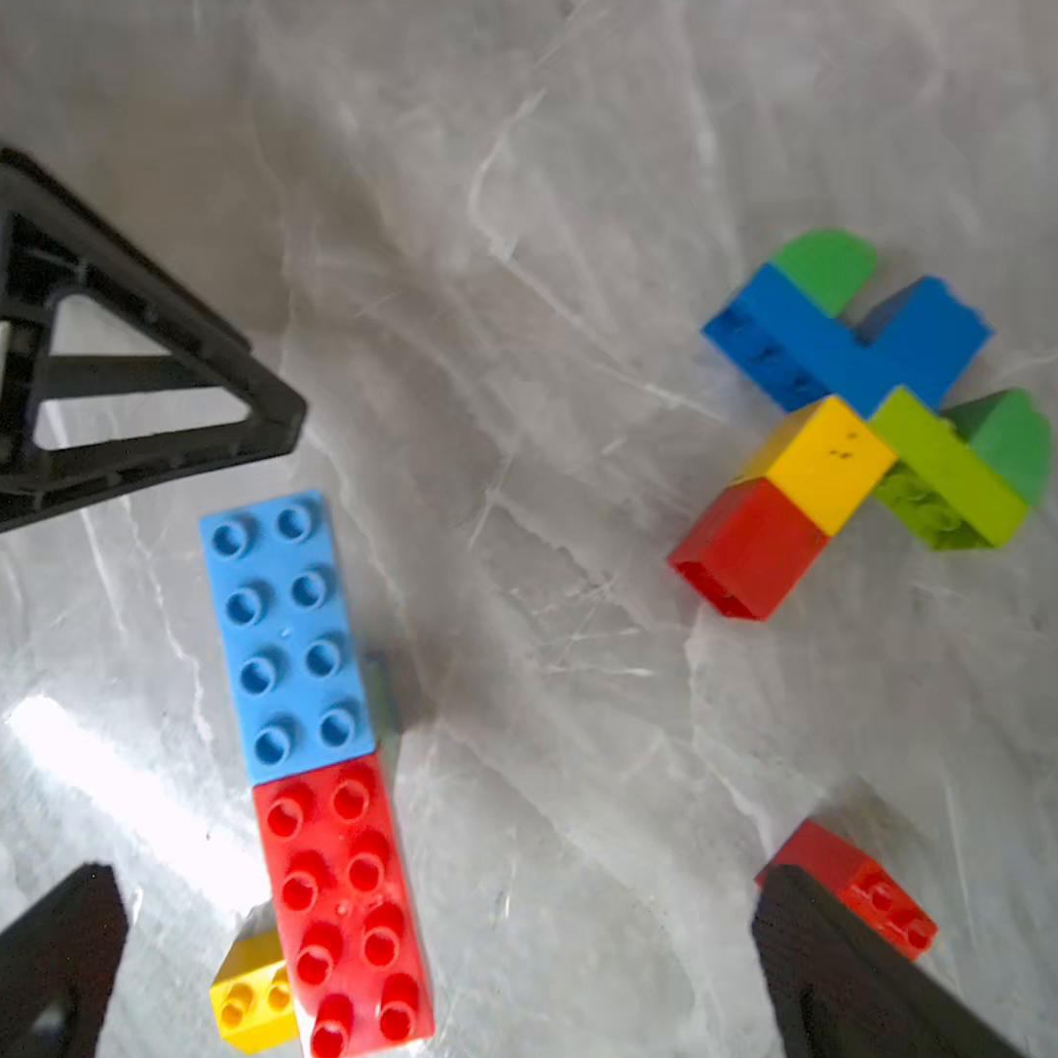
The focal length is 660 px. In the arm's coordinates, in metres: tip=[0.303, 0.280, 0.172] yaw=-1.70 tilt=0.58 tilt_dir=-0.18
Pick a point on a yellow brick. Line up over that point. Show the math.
Yellow brick: at (826, 462)
Spot straight below the gripper: (426, 719)
Gap right in the picture ≈ 0.144 m
Gap up in the picture ≈ 0.090 m
Picture right, in the arm's axes = (cos(yaw), sin(yaw)) = (cos(-1.70), sin(-1.70)) = (-0.129, -0.992)
Picture up, in the arm's axes = (-sin(yaw), cos(yaw)) = (0.992, -0.129)
Move = gap right · picture right + gap up · picture up = 0.144 · (-0.129, -0.992) + 0.090 · (0.992, -0.129) = (0.071, -0.154) m
Target = tip + move = (0.303, 0.280) + (0.071, -0.154) = (0.374, 0.126) m
Length of the move = √(0.071² + (-0.154)²) = 0.170 m
Lined up before the move (within 0.02 m)? 0.170 ≥ 0.02, so no
